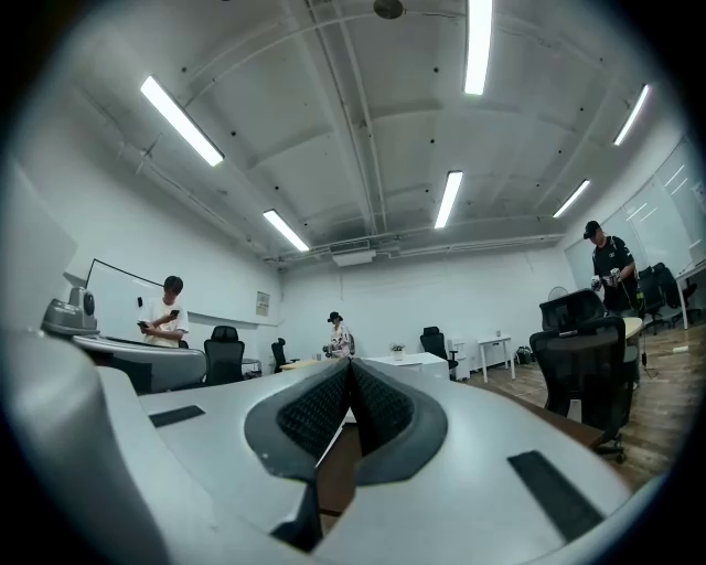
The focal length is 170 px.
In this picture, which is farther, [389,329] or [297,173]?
[389,329]

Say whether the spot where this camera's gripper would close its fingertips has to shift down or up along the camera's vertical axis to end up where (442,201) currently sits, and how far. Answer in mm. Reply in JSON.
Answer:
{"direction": "up", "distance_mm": 1288}

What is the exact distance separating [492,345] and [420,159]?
415.1 centimetres

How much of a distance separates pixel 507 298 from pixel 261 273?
246.21 inches

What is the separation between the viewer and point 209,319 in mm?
2509

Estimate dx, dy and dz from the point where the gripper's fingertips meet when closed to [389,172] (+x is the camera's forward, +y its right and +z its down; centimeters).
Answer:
(253.2, 64.7, -197.2)

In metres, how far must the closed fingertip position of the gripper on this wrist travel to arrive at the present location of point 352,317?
4.07

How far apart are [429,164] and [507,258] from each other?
323.8cm

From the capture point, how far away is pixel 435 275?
3.88 meters

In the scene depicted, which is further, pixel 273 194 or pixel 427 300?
pixel 427 300

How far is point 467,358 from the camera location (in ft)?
9.47

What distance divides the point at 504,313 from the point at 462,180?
3169 mm

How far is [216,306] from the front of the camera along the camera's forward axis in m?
2.68

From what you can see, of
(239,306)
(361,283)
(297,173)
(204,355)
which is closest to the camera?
(204,355)

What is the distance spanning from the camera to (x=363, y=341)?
384.3 cm

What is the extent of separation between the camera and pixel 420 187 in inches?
116.34

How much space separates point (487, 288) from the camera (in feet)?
11.25

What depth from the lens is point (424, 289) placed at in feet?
12.63

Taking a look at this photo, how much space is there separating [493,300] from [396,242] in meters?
2.76

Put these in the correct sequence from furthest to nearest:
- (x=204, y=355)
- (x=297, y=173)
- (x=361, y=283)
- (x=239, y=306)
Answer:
(x=361, y=283)
(x=239, y=306)
(x=297, y=173)
(x=204, y=355)

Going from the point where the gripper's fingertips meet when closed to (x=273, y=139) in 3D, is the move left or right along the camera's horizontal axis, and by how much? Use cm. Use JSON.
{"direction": "left", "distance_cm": 110.9}

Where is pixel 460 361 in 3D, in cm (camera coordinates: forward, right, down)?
(289.0, 218.4, 166.1)

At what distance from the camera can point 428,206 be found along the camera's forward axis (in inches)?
137.16

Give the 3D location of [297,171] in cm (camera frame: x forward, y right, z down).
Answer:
(234.3, -91.5, -175.9)

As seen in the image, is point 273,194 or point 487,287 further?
point 487,287

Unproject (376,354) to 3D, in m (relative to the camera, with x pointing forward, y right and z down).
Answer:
(3.680, 0.529, 1.732)

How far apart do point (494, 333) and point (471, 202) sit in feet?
10.32
